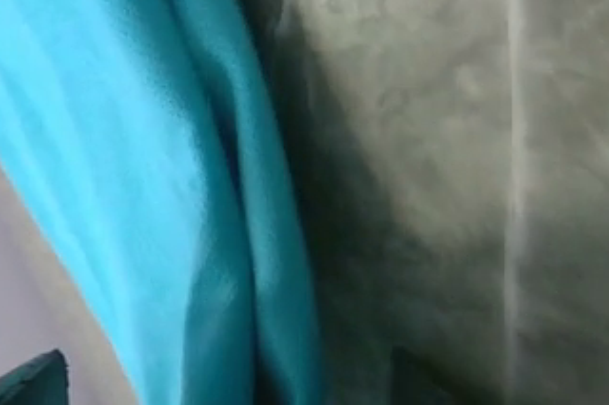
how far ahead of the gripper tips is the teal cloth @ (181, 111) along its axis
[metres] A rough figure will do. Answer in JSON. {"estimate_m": 0.02}
